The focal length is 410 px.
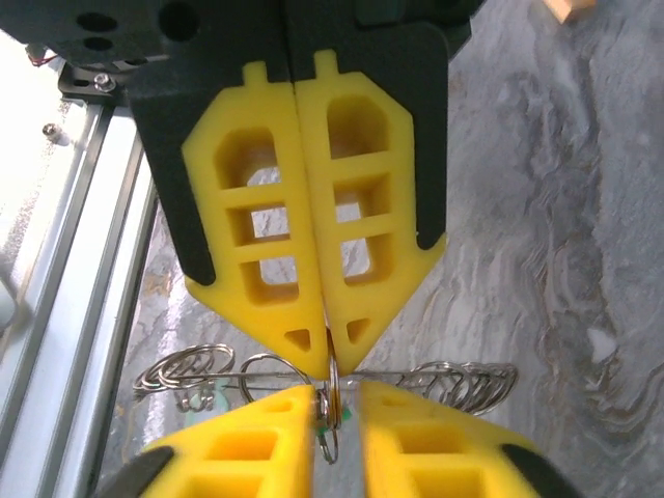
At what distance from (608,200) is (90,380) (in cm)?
36.5

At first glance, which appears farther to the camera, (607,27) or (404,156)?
(607,27)

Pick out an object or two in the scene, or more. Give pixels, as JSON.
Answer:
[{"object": "keyring", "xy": [457, 382]}]

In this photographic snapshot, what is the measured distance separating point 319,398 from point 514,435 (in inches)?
1.62

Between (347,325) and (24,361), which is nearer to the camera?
(347,325)

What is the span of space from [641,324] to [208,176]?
0.30 meters

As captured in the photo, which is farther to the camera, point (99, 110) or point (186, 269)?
point (99, 110)

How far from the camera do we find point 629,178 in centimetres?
30.5

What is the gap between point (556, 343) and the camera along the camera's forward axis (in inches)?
10.00

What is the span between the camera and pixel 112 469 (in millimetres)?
212

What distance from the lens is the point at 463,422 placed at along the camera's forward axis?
0.232 feet

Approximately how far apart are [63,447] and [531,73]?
1.385 ft

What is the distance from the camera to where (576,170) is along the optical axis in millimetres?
305

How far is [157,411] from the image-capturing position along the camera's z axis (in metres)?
0.22

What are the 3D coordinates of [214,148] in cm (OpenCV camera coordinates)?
(-2.0, -1.7, 6.9)

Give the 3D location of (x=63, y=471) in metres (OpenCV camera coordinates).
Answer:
(-0.142, 0.117, 0.212)

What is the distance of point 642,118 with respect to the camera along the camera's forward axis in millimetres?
328

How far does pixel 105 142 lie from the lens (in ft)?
0.94
